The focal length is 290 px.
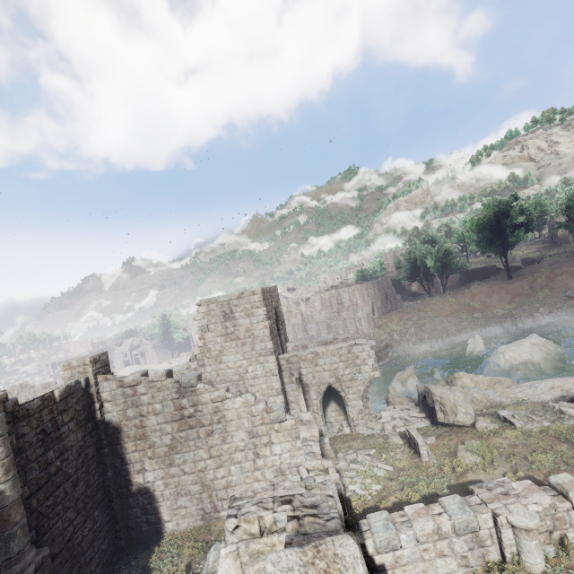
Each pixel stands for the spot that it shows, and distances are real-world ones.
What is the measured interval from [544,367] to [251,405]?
26474mm

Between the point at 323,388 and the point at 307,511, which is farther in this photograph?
the point at 323,388

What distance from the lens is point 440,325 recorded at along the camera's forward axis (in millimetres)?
40156

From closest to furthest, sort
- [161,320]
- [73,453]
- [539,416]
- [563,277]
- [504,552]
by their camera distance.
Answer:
[504,552]
[73,453]
[539,416]
[563,277]
[161,320]

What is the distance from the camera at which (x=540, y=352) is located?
84.2 ft

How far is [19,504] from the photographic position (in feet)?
27.0

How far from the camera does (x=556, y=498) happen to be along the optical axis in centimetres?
831

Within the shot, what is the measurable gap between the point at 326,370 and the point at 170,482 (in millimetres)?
9915

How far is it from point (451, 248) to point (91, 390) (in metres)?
51.3

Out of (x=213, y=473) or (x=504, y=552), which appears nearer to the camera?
(x=504, y=552)

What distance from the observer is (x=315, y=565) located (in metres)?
2.20

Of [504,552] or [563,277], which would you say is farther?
[563,277]

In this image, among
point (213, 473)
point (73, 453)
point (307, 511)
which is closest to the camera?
point (307, 511)

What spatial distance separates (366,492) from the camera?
39.1ft

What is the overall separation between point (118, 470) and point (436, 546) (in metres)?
12.5

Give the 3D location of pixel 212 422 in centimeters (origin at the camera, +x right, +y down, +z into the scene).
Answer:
(-334, 605, 1279)

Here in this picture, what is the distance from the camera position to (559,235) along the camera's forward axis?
65.4m

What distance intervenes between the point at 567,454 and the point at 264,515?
1370 centimetres

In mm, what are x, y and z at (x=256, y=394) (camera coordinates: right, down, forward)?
(-1842, 6570, 17594)

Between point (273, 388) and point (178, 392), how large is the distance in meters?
6.22

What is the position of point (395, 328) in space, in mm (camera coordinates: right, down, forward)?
(16421, 6285, 43250)

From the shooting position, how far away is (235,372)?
17.7 meters

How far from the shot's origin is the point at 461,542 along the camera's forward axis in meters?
8.04
